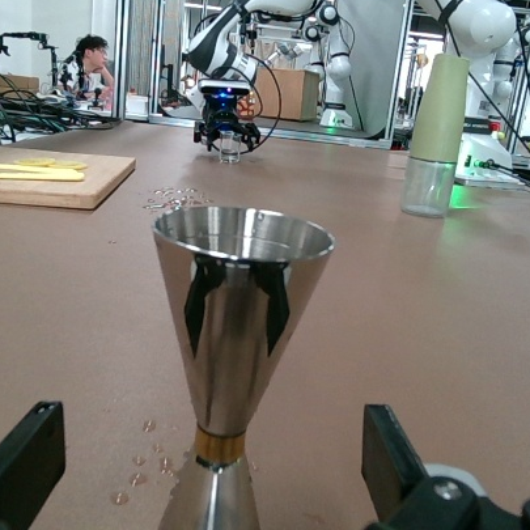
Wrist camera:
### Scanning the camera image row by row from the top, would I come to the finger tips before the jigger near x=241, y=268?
no

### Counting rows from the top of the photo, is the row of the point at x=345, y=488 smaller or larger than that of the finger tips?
larger

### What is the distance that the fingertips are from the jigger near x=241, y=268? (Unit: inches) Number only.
3.0

